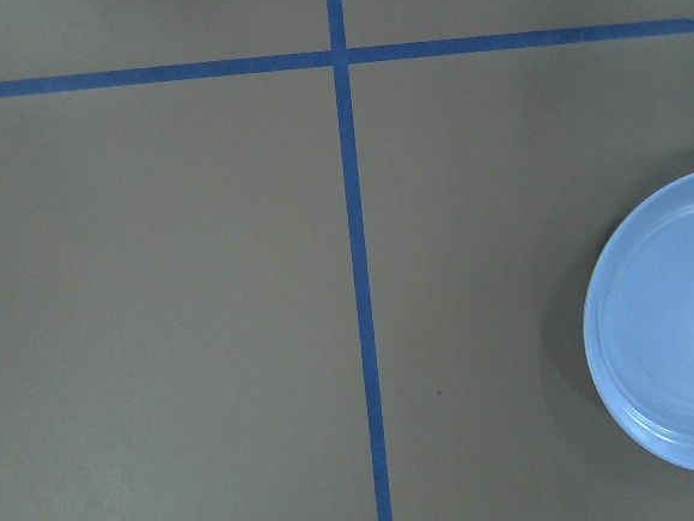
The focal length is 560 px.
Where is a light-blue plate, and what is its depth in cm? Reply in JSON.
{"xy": [679, 331], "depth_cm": 38.0}
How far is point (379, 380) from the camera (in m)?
0.380
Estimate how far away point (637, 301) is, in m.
0.377
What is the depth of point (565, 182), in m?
0.373
